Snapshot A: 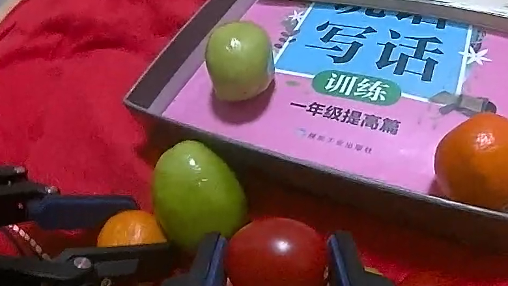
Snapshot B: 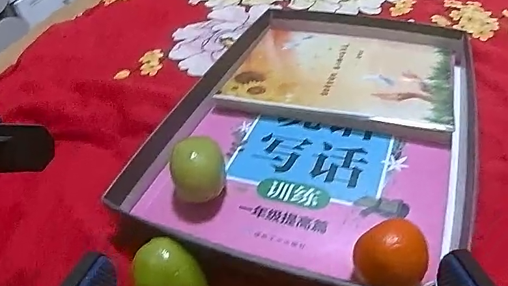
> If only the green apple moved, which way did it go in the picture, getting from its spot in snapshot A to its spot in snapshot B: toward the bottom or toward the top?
toward the bottom
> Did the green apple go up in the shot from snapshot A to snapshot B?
no
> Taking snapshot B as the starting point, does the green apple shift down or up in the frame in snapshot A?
up
